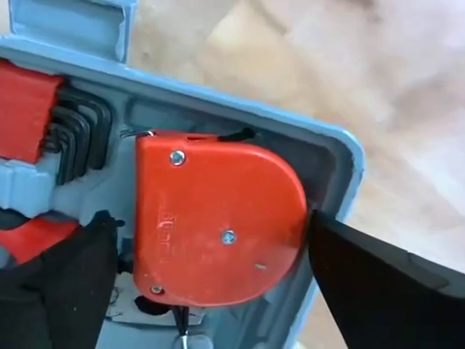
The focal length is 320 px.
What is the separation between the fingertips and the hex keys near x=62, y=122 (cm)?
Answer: My estimate: 6.5 cm.
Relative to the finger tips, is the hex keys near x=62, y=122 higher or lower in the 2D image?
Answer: The hex keys near x=62, y=122 is higher in the 2D image.
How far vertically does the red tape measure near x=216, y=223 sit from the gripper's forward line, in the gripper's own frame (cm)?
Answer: Looks like 0.7 cm up.
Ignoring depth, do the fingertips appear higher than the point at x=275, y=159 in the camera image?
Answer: No.
